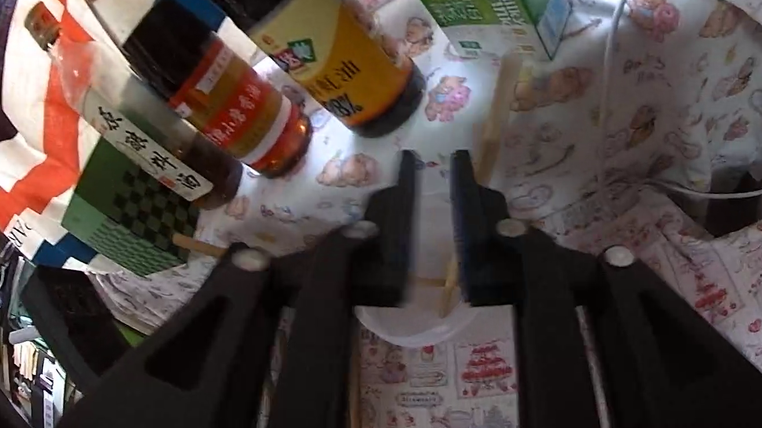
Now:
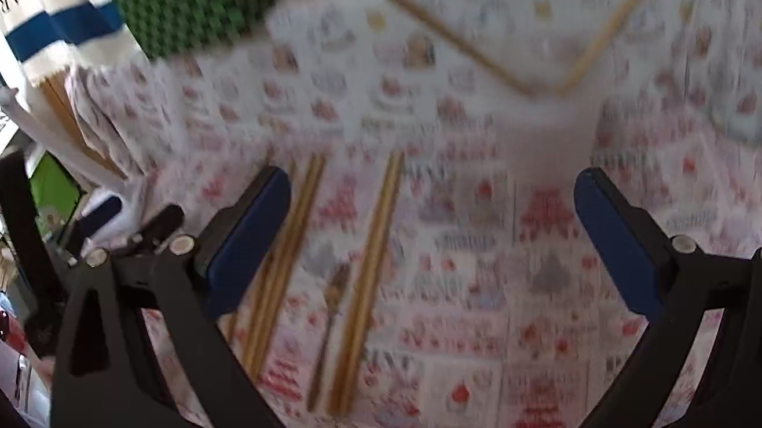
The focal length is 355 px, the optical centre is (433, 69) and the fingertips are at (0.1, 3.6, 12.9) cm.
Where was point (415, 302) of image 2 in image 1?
out of view
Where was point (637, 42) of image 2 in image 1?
[544, 170]
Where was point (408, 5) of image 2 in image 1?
[281, 220]
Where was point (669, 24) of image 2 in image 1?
[578, 139]
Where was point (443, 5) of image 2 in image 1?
[308, 215]
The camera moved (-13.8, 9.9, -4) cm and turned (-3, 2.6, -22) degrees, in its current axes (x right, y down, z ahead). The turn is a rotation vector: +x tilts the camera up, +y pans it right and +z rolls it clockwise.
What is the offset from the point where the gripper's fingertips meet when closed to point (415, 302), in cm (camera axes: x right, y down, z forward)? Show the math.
In image 1: out of view, so can't triangulate
Depth by eye ~ 20.5 cm
Right of the camera ~ -1.2 cm
Down from the camera ~ 16.0 cm
Offset = (right, down, depth) - fingertips = (-1.2, 16.0, 20.5) - (0.1, 3.6, 12.9) = (-1.3, 12.4, 7.6) cm
Between the fingers? no
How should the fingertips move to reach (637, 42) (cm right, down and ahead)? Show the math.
In image 1: (544, 170)
Lens distortion: too large to triangulate
Depth by eye ~ 26.5 cm
Right of the camera ~ 17.3 cm
Down from the camera ~ -2.3 cm
Offset = (right, down, depth) - fingertips = (17.3, -2.3, 26.5) - (0.1, 3.6, 12.9) = (17.2, -5.9, 13.6) cm
Between the fingers? no
